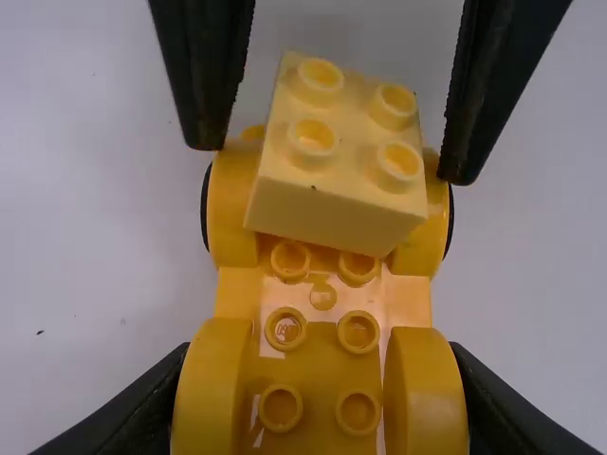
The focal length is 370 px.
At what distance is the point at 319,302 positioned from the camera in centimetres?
8.7

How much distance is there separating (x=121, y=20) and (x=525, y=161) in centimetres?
15.7

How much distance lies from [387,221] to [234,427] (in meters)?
0.05

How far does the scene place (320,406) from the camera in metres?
0.08

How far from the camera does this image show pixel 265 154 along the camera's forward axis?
65 millimetres

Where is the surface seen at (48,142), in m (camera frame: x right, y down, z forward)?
(-0.088, -0.030, 0.123)

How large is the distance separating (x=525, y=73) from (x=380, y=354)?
0.204 ft

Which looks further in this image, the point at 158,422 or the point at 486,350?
the point at 486,350

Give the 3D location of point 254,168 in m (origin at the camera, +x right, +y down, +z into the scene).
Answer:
(-0.013, -0.014, 0.085)

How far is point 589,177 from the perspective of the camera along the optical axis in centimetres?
12.2

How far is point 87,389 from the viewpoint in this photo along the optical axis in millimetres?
98

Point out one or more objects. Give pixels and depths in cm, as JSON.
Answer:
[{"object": "yellow chassis", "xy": [322, 296], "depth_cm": 8.7}]

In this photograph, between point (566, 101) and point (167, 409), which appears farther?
point (566, 101)

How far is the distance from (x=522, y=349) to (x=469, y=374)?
4.0cm

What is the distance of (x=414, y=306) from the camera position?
3.50 inches

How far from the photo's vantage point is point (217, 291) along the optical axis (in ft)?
0.29

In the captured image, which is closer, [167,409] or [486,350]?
[167,409]

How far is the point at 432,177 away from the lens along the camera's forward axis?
86 millimetres
